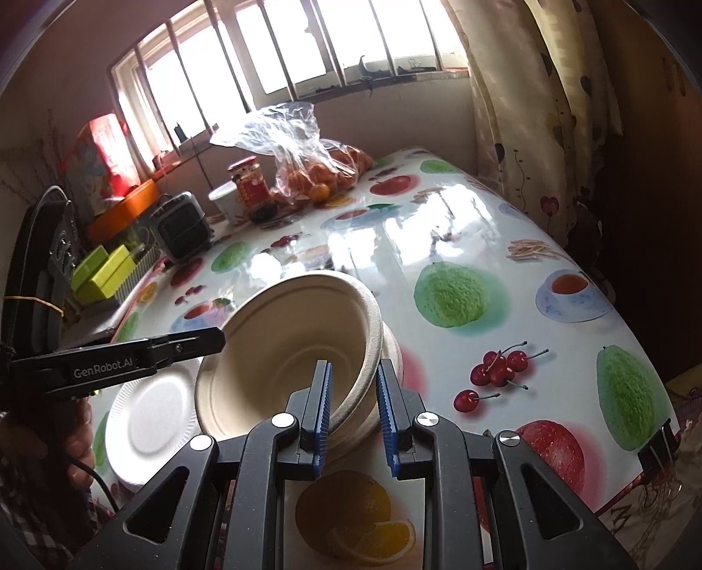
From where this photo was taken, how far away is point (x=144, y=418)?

21.7cm

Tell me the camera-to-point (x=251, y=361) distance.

18.7cm

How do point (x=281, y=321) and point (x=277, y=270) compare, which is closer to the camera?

Point (x=281, y=321)

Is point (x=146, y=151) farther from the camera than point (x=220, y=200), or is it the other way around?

Point (x=146, y=151)

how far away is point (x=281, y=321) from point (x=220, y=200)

46.0cm

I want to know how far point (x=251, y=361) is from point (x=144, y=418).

18.6cm

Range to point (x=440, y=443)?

6.6cm

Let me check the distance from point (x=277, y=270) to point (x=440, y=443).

33.4cm

